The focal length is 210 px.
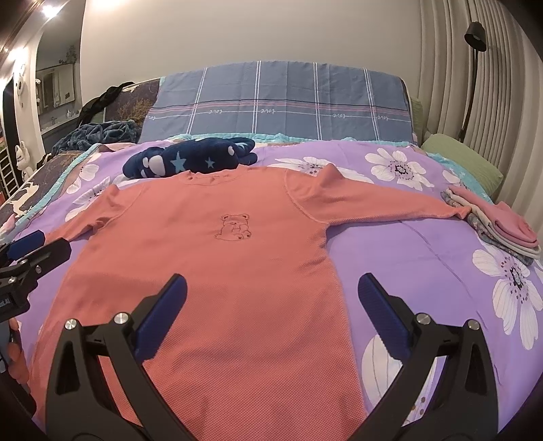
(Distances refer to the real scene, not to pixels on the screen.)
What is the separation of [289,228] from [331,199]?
0.091 meters

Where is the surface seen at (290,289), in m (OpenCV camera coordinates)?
(0.019, 0.077, 0.209)

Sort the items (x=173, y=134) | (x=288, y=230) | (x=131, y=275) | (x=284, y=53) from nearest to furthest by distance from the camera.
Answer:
(x=131, y=275) < (x=288, y=230) < (x=173, y=134) < (x=284, y=53)

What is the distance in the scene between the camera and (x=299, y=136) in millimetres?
920

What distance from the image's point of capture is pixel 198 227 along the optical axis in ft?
0.964

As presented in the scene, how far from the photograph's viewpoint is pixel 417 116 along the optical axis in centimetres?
97.3

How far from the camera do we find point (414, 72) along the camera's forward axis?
97.0 cm

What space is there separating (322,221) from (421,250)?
0.152 meters

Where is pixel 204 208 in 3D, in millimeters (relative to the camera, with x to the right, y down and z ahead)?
(-109, -11, 323)

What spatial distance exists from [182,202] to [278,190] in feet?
0.547

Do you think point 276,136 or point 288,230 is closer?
point 288,230

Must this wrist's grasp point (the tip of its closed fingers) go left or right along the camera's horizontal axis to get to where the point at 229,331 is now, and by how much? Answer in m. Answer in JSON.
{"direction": "left", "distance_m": 0.041}

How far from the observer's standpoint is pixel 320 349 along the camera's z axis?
6.06 inches

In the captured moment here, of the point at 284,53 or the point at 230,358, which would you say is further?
the point at 284,53

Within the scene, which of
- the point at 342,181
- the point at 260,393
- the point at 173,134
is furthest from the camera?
the point at 173,134

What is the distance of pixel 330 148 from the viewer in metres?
0.640

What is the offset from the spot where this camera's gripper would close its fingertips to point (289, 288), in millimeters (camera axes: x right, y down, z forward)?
(18, 40, 81)

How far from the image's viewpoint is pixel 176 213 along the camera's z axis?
314 millimetres

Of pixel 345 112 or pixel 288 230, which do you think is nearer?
pixel 288 230

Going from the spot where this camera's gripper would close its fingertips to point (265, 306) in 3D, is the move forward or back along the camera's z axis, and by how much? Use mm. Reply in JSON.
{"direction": "forward", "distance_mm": 64}

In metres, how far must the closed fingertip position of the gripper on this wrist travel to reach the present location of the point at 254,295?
0.090

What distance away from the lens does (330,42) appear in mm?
929

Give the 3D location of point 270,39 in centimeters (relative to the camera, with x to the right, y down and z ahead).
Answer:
(-1.0, -106.3, 93.2)

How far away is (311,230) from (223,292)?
0.141 metres

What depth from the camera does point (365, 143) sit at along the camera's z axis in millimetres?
689

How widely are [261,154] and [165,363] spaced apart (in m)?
0.653

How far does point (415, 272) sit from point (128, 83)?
166.8 cm
